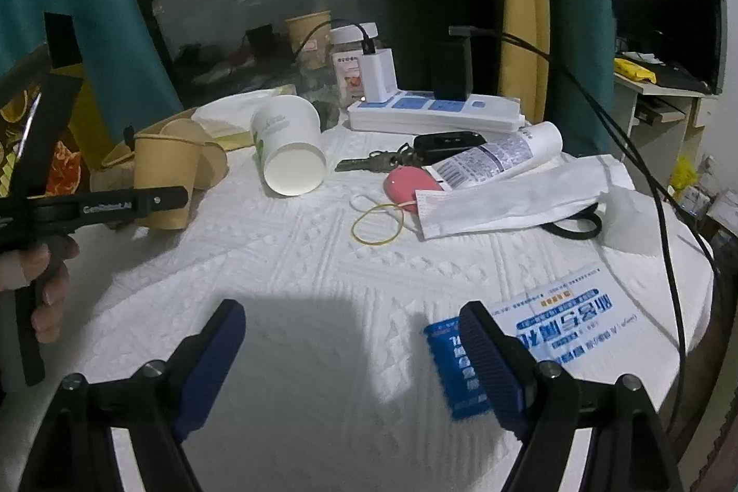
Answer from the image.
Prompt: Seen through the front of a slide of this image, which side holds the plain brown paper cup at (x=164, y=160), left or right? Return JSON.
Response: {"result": "left"}

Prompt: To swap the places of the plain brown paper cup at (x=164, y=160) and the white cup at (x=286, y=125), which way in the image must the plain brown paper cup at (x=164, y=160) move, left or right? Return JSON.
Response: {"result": "right"}

